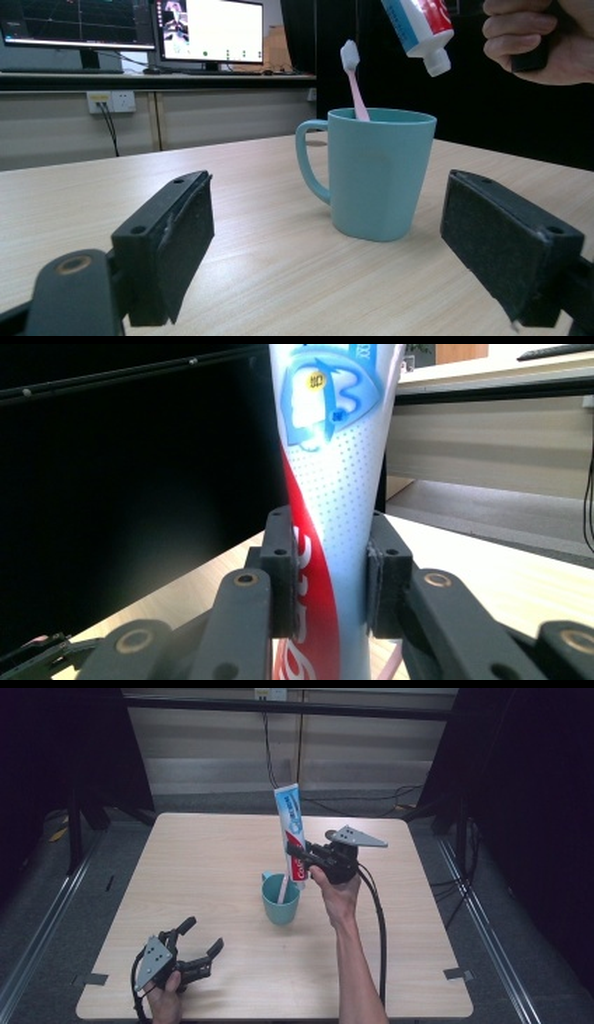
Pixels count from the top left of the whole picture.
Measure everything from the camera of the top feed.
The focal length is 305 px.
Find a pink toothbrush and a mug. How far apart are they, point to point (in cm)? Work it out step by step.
Pink toothbrush: at (353, 80), depth ≈ 29.6 cm
Mug: at (374, 171), depth ≈ 22.9 cm
Gap across the image ≈ 8.8 cm
Depth gap = 29.6 - 22.9 = 6.7 cm
Straight-line distance = √(gap across the image² + depth gap²) = √(8.8² + 6.7²) = 11.1 cm
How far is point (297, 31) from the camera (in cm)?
200.7
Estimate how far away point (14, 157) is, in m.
1.13
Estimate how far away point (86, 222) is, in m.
0.27
